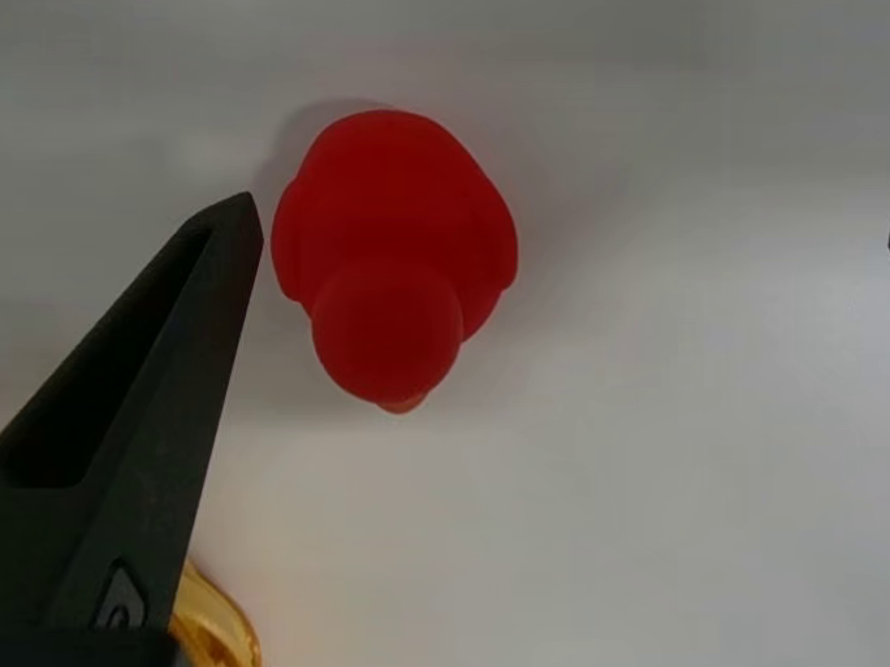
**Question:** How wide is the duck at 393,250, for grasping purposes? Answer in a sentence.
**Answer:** To fit around the duck at 393,250, the fingers should spread 4.4 cm.

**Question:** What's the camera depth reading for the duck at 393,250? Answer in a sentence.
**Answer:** Relative to the camera, the duck at 393,250 sits at a depth of 14.9 cm.

